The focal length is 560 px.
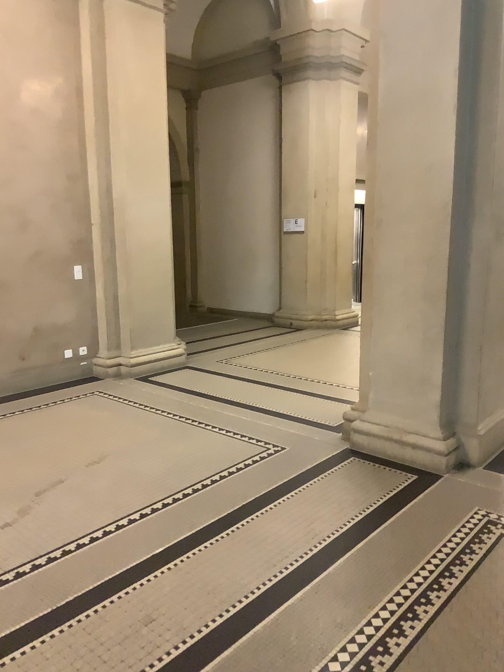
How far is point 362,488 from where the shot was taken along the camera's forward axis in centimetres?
338

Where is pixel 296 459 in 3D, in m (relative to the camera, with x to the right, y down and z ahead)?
(0.32, 0.91, 3.87)

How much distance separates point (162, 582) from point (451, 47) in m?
3.35

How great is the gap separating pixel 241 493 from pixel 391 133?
2497 millimetres

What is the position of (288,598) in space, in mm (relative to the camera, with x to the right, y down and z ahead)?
(161, 1149, 2367)

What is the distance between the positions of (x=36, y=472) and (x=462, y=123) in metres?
3.53

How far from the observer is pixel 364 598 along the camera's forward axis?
93.1 inches

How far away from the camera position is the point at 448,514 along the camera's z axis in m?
3.06

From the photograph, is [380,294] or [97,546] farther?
[380,294]

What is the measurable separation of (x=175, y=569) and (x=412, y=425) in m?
1.96

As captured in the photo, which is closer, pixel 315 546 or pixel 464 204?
pixel 315 546

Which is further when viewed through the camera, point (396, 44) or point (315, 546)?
point (396, 44)

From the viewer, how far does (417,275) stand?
368 centimetres

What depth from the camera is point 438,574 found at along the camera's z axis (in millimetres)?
2514

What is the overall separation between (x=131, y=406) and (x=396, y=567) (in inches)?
117

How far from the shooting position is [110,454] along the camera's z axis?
3.96 meters

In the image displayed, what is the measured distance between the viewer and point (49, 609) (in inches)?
91.3

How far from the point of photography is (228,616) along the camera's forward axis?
225cm

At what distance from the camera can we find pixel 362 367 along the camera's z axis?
3.98 metres

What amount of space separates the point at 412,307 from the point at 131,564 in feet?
7.69

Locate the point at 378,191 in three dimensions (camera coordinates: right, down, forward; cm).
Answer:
(86, -93, 377)
